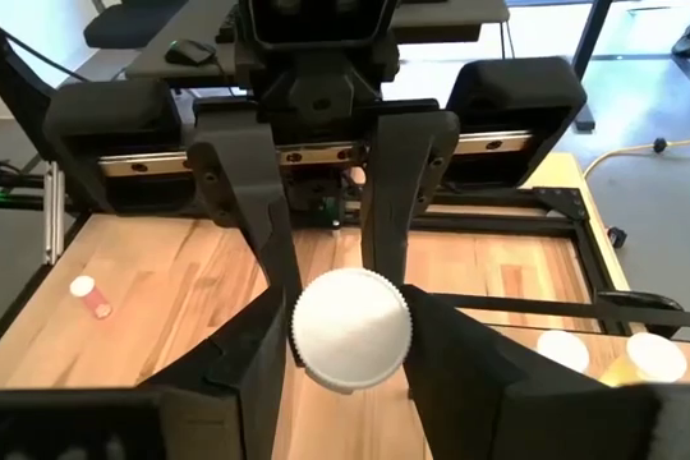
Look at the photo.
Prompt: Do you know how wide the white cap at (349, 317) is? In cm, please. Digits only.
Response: 3

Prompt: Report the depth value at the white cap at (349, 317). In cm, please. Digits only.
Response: 9

